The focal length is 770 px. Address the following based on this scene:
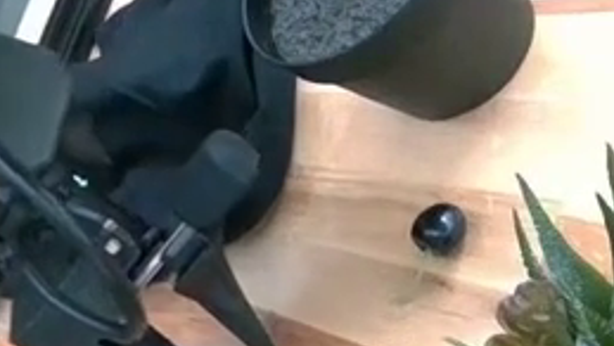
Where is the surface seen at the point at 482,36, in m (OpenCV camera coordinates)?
(0.074, -0.058, 0.360)

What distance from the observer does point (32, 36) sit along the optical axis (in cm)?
79.9

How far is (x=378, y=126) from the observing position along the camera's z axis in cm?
43.9

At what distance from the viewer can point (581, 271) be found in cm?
25.6

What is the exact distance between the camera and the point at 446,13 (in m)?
0.332

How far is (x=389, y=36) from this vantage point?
12.80 inches

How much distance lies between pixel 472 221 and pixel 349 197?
0.077 metres

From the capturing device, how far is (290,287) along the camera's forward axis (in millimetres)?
430

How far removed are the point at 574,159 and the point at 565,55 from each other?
5.4 cm

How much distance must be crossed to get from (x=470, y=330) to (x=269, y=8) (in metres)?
0.186

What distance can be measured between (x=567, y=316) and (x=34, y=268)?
211 mm

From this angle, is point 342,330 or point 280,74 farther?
point 280,74

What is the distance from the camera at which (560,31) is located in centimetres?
39.2

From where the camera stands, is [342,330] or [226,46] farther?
[226,46]

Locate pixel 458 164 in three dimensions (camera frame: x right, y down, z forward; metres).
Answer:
(0.072, -0.003, 0.397)

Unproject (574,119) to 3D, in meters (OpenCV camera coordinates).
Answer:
(0.117, -0.022, 0.368)

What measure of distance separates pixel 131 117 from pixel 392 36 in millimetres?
255

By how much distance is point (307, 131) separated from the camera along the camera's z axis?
47.3cm

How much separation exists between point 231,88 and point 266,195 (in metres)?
0.077

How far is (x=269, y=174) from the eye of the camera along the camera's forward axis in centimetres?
46.2
